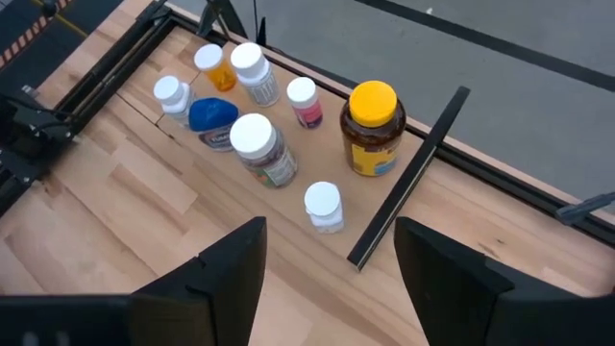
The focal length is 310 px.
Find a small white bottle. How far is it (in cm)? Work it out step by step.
Location: (321, 198)
Edges: (305, 209), (342, 205)
Apparent span = sqrt((342 - 305)**2 + (209 - 205)**2) = 37 px
True span ~ 4.0 cm
Depth = focal length * true span / apparent span = 310 * 4.0 / 37 = 33.5 cm
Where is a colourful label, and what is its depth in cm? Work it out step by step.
Location: (375, 160)
Edges: (352, 161), (396, 156)
Apparent span = sqrt((396 - 352)**2 + (161 - 156)**2) = 44 px
True span ~ 5.3 cm
Depth = focal length * true span / apparent span = 310 * 5.3 / 44 = 37.3 cm
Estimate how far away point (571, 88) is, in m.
1.300
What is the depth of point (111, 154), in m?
0.588
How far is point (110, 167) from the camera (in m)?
0.577
